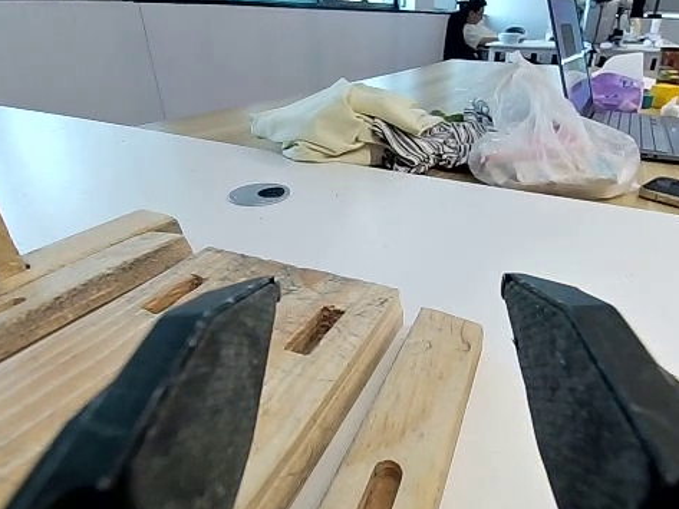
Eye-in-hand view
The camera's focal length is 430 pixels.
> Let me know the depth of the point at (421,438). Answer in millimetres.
157 millimetres
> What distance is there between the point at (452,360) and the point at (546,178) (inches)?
13.7 inches
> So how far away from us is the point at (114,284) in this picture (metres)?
0.260 metres
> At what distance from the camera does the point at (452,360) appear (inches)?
7.6 inches
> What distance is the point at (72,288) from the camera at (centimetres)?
24.5 centimetres
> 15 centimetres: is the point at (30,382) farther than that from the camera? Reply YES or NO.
YES
